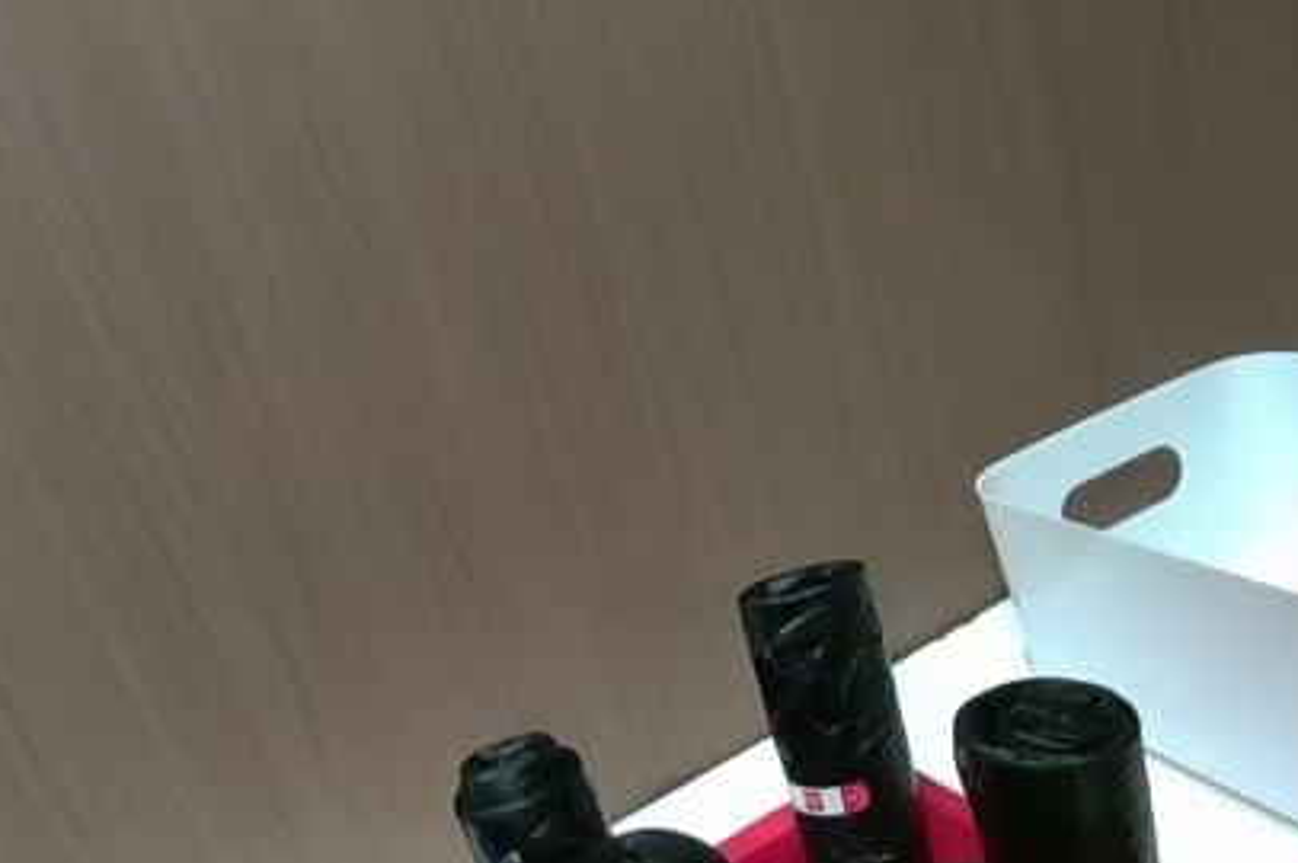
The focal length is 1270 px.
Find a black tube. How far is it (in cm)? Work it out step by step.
Position in the image: (807, 618)
Edge pixels: (797, 812), (917, 779)
Apparent span = √((917 − 797)² + (812 − 779)²) = 124 px
Actual span ≈ 4.4 cm
Depth = focal length × actual span / apparent span = 1270 × 4.4 / 124 = 45.1 cm
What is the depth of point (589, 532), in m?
0.60
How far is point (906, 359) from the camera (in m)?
0.67
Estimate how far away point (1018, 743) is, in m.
0.31
